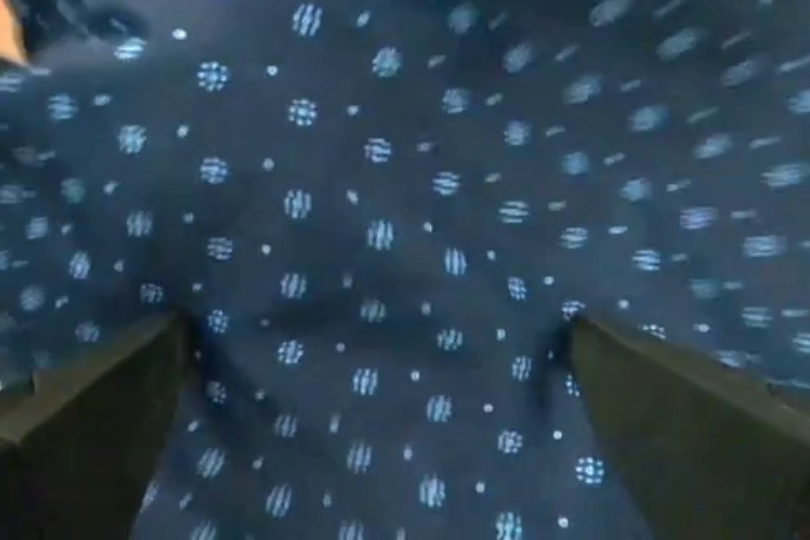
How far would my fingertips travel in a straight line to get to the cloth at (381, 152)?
3.9 cm.
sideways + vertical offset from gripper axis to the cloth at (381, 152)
Right: 0.1 cm; up: 3.6 cm.
